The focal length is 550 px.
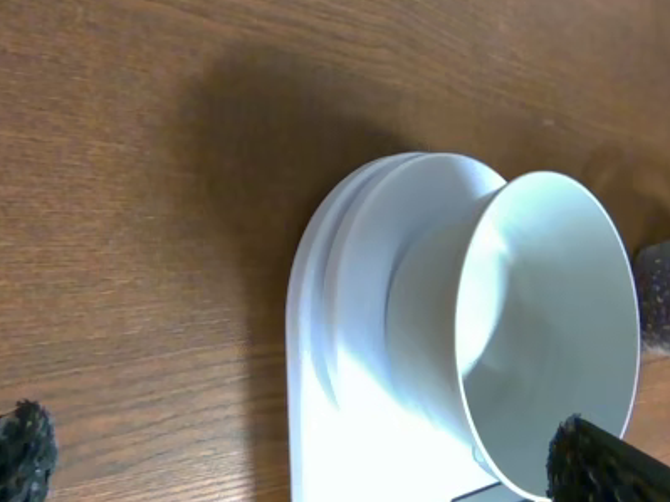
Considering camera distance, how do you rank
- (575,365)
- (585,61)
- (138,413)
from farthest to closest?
(585,61)
(575,365)
(138,413)

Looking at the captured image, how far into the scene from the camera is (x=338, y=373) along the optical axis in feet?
0.67

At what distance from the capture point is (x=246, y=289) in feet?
0.73

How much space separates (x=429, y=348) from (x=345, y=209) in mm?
69

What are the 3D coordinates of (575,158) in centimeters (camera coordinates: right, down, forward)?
(16.6, -6.4, 38.5)

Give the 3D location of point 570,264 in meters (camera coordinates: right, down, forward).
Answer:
(0.105, 0.006, 0.249)

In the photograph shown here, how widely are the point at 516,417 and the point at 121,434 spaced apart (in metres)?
0.16

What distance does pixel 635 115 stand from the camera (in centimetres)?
44.4

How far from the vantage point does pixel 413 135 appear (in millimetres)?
289

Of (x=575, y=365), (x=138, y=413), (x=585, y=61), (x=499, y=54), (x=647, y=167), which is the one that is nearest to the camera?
(x=138, y=413)

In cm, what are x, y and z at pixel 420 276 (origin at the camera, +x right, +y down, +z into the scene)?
(3.0, 0.9, 19.7)

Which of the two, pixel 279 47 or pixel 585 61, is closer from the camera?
pixel 279 47

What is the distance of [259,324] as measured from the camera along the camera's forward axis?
22.5 cm

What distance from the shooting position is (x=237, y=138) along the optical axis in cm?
22.6

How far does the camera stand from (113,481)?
0.18 m

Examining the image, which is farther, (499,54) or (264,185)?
(499,54)

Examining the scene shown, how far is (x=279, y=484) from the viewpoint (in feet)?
0.74

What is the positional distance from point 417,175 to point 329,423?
107 millimetres

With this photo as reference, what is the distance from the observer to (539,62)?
0.37 metres

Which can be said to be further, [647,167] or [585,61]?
[647,167]

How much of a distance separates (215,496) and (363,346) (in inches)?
3.20

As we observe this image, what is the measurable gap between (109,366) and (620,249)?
0.687 feet

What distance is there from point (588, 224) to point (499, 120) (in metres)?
0.12
